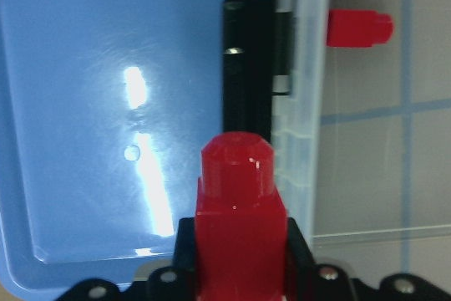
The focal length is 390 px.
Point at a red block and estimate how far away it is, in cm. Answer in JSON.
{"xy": [237, 216], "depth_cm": 12.8}
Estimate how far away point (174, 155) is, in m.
0.39
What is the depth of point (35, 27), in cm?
35.6
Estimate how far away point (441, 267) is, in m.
0.45
